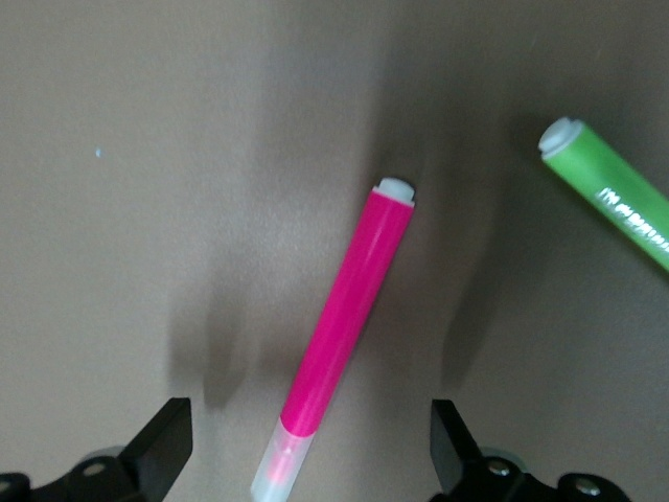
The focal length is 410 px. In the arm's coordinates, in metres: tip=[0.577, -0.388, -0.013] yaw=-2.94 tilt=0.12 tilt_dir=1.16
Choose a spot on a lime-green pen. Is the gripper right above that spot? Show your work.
Lime-green pen: pixel (617, 199)
Going straight down, the gripper lands at: (312, 408)
Offset right in the picture ≈ 0.100 m
Offset up in the picture ≈ 0.084 m
Picture right, in the arm's axes = (cos(yaw), sin(yaw)) = (cos(-2.94), sin(-2.94)) = (-0.980, -0.200)
Picture up, in the arm's axes = (-sin(yaw), cos(yaw)) = (0.200, -0.980)
Move = offset right · picture right + offset up · picture up = 0.100 · (-0.980, -0.200) + 0.084 · (0.200, -0.980) = (-0.081, -0.102) m
New position = tip + move = (0.577, -0.388) + (-0.081, -0.102) = (0.496, -0.490) m
Length of the move = √((-0.081)² + (-0.102)²) = 0.130 m
Lined up (within 0.02 m)? 0.130 ≥ 0.02, so no
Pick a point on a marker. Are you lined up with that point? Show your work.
Marker: pixel (350, 324)
Going straight down, the gripper lands at: (312, 408)
Offset right in the picture ≈ 0.017 m
Offset up in the picture ≈ 0.042 m
Picture right, in the arm's axes = (cos(yaw), sin(yaw)) = (cos(-2.94), sin(-2.94)) = (-0.980, -0.200)
Picture up, in the arm's axes = (-sin(yaw), cos(yaw)) = (0.200, -0.980)
Move = offset right · picture right + offset up · picture up = 0.017 · (-0.980, -0.200) + 0.042 · (0.200, -0.980) = (-0.008, -0.045) m
New position = tip + move = (0.577, -0.388) + (-0.008, -0.045) = (0.569, -0.433) m
Length of the move = √((-0.008)² + (-0.045)²) = 0.046 m
Lined up (within 0.02 m)? 0.046 ≥ 0.02, so no
